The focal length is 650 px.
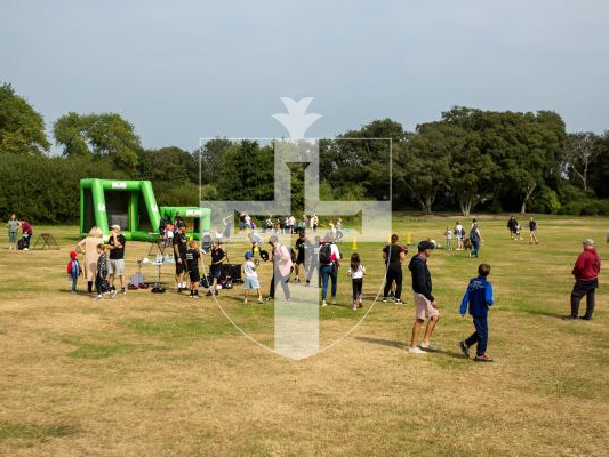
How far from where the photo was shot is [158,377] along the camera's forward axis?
33.2 feet

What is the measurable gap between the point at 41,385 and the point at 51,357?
1714mm

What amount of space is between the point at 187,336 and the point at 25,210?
5069 cm

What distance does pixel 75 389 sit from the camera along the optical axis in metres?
9.48

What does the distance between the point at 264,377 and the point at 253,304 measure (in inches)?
274

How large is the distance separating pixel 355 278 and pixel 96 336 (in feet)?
21.4

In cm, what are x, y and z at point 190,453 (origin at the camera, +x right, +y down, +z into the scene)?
(-127, 250, 726)

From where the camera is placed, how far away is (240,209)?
51.7m

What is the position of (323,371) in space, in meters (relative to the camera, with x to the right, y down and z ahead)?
(0.32, 2.33, 10.65)

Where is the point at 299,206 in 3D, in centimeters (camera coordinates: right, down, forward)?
(-31, -148, 4356)

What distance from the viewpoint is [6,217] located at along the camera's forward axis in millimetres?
58639

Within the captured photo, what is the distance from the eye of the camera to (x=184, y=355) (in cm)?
1152

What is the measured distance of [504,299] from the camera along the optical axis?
18.1 meters

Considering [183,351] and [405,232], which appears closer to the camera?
[183,351]

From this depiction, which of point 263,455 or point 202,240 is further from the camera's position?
point 202,240

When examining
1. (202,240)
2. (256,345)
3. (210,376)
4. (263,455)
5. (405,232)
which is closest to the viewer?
(263,455)

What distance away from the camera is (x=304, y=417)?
27.6ft

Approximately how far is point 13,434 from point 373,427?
14.2 ft

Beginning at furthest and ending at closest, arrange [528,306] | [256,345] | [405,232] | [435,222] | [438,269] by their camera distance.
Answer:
[435,222], [405,232], [438,269], [528,306], [256,345]

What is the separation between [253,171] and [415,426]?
5331 cm

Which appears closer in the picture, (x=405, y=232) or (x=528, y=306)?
(x=528, y=306)

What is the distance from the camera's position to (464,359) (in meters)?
11.5

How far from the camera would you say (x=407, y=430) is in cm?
802
